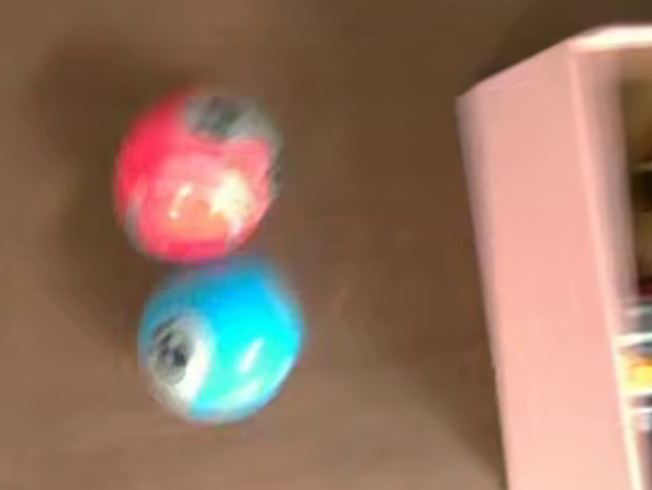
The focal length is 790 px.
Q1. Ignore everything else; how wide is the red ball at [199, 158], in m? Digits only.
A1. 0.058

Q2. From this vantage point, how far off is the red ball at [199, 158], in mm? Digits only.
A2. 275

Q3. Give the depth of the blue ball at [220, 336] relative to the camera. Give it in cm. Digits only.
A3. 27.0

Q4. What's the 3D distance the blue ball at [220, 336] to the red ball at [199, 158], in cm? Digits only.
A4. 6.2

